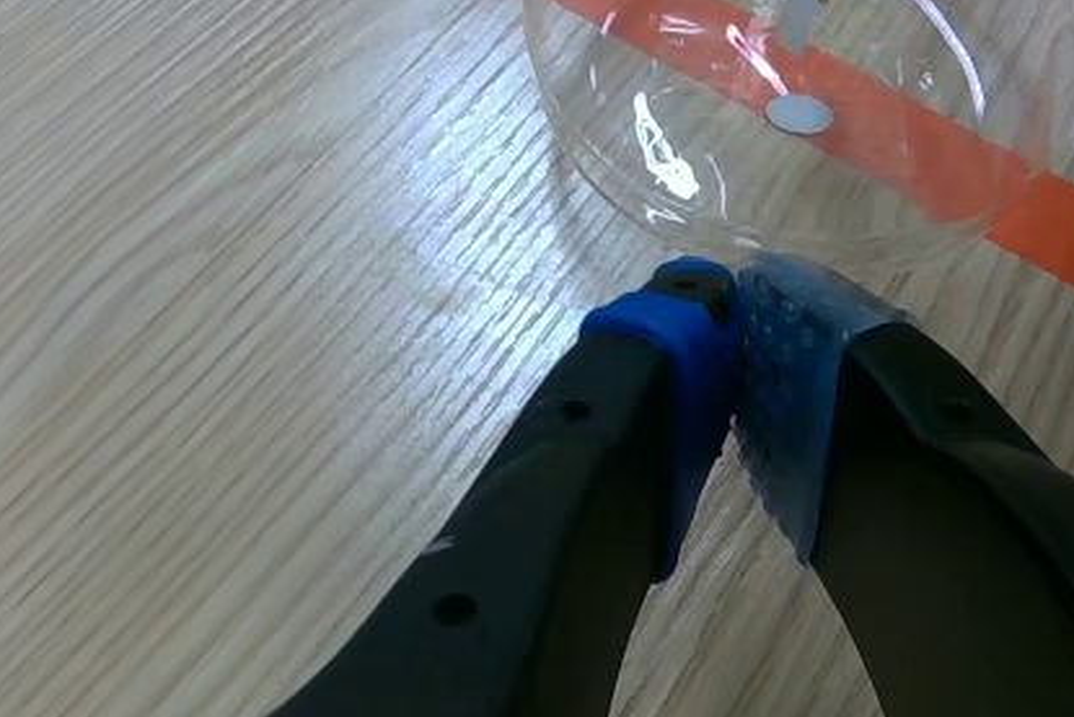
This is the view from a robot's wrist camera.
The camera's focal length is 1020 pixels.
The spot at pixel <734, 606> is 0.000 m above the tabletop.
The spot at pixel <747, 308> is 0.045 m above the tabletop.
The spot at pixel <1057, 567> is 0.082 m above the tabletop.
